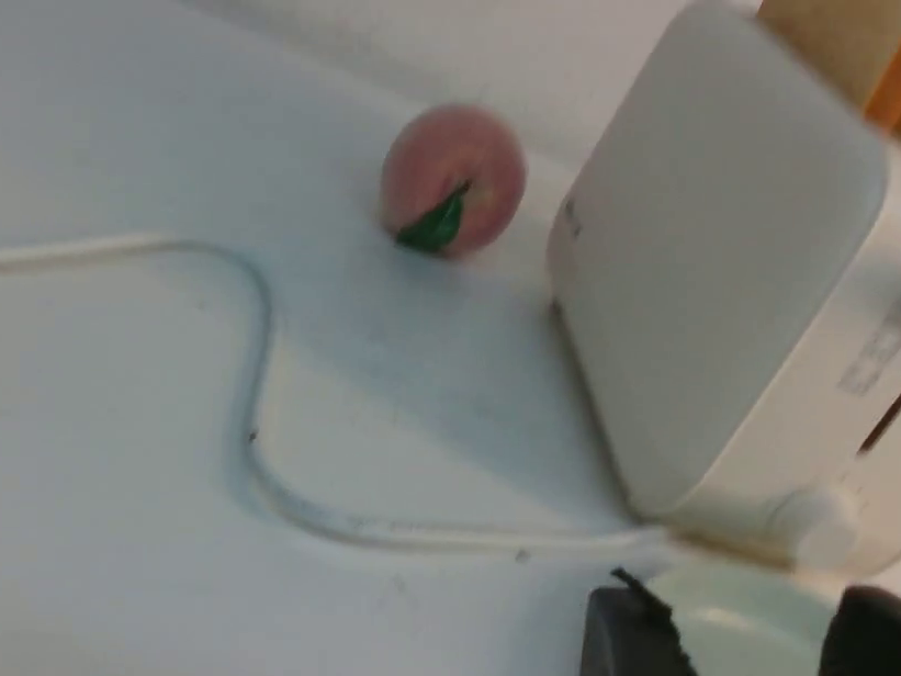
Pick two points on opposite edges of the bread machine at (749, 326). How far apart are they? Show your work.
Real size ≈ 15.2 cm
Edge pixels: (614, 468), (889, 181)
Size in pixels = √((889 - 614)² + (468 - 181)²) = 397 px
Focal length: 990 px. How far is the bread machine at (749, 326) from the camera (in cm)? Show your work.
Depth = focal length × real size / size in pixels = 990 × 15.2 / 397 = 37.9 cm
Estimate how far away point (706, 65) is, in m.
0.444
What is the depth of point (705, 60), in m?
0.445
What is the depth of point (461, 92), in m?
0.729
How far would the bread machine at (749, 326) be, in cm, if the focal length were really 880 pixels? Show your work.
Depth = focal length × real size / size in pixels = 880 × 15.2 / 397 = 33.7 cm
